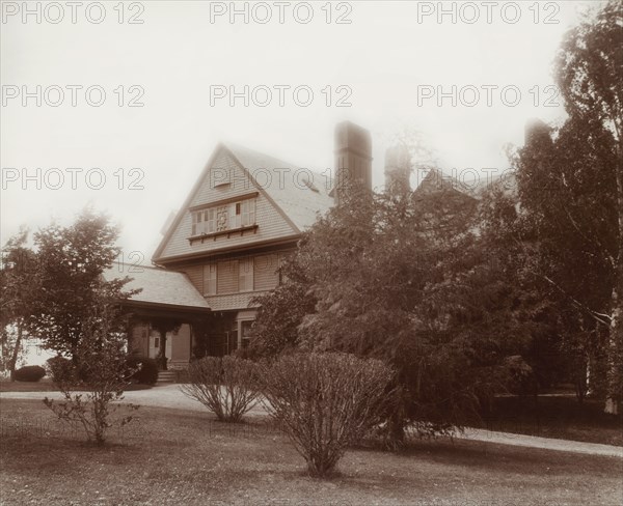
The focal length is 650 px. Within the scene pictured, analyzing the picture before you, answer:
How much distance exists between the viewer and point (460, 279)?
40.2 ft

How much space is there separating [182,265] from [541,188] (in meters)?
21.3

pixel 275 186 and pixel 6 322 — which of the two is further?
pixel 275 186

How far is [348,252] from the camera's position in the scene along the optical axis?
13.0 metres

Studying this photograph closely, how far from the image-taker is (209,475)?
8.42 metres

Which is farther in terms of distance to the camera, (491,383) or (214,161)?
(214,161)

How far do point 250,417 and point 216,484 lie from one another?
7.48 m

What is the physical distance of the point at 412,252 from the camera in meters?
12.2

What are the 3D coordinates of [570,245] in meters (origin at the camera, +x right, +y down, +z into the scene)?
(7.39, -0.22, 18.62)

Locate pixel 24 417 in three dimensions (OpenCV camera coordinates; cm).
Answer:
(-575, 329, 1308)

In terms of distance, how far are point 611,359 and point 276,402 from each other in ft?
33.6

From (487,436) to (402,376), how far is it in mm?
4404

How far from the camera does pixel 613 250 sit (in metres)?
18.3

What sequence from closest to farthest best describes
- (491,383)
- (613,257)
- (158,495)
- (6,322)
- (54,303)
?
1. (158,495)
2. (6,322)
3. (491,383)
4. (613,257)
5. (54,303)

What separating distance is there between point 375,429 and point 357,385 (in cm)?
358

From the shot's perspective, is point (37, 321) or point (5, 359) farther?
point (37, 321)

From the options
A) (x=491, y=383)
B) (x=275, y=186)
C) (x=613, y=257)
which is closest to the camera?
(x=491, y=383)

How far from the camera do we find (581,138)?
722 inches

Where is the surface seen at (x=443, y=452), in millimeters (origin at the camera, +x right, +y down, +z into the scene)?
(2483, 3748, 12250)

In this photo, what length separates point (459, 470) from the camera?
10.2 metres

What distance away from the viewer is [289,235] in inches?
1152

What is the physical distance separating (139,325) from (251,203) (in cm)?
778

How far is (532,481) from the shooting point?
9688 millimetres
